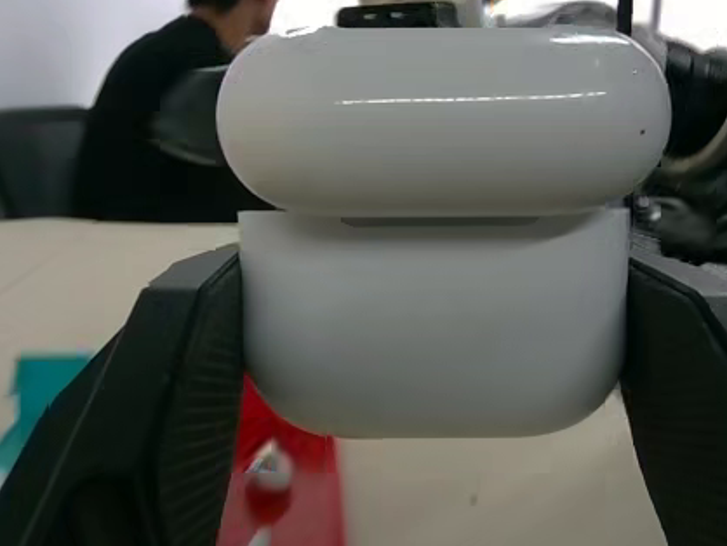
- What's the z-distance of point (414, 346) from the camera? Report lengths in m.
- about 0.086 meters
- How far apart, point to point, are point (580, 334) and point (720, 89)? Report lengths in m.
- about 0.285 meters
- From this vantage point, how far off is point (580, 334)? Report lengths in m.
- about 0.084 meters
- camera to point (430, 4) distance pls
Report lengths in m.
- about 0.231 meters
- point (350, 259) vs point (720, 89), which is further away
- point (720, 89)
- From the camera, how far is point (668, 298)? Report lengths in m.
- about 0.079 meters
